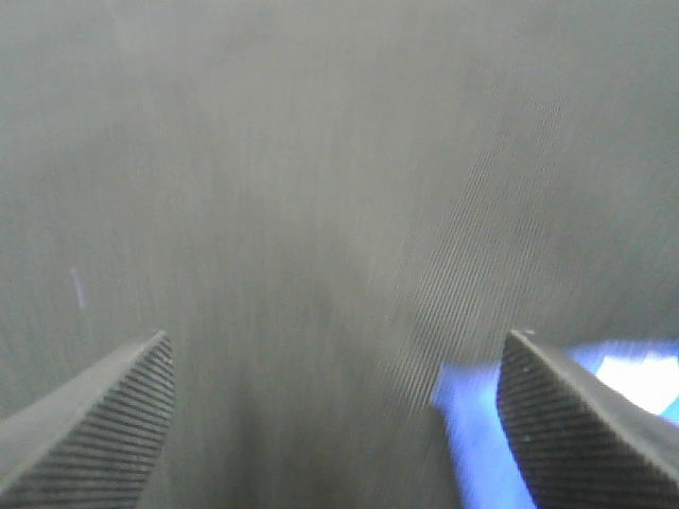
jaw tip to the grey cloth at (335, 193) distance	22 cm
